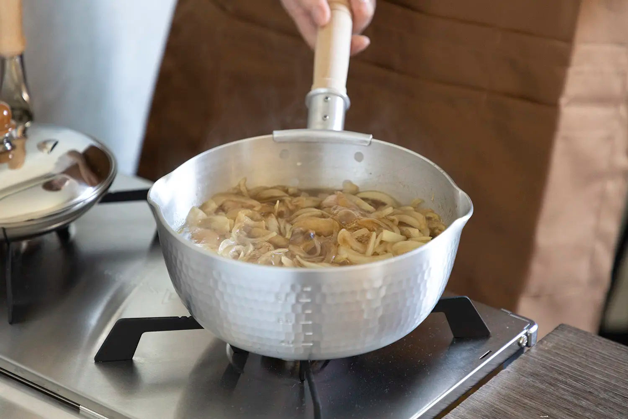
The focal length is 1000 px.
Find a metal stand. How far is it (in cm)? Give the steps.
Position in the image: (134, 328)
Edges: (103, 343), (480, 315)
Size in the image = √((480 − 103)² + (343 − 315)²) = 378 px
Actual size ≈ 25.1 cm
Depth = focal length × actual size / size in the image = 1000 × 25.1 / 378 = 66.4 cm
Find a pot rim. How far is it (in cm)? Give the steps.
Position in the image: (310, 270)
Edges: (157, 220), (463, 225)
Size in the image = √((463 − 157)² + (225 − 220)²) = 306 px
Actual size ≈ 17.7 cm
Depth = focal length × actual size / size in the image = 1000 × 17.7 / 306 = 57.8 cm
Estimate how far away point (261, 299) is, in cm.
56.7
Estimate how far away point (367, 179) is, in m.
0.739
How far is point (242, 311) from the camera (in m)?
0.576
